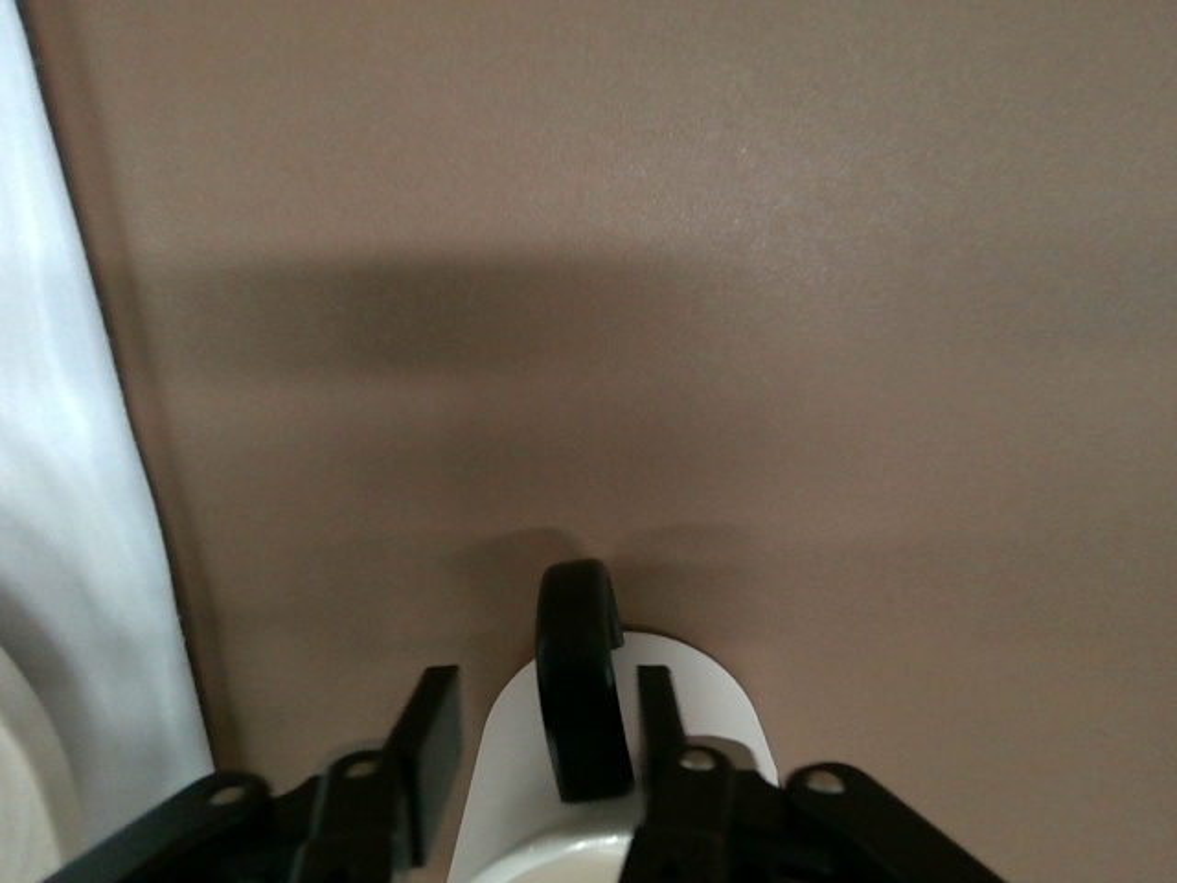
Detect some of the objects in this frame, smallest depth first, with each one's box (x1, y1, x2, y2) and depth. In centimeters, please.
- white round object: [449, 631, 778, 883], 14.5 cm
- white cloth: [0, 0, 210, 841], 21.0 cm

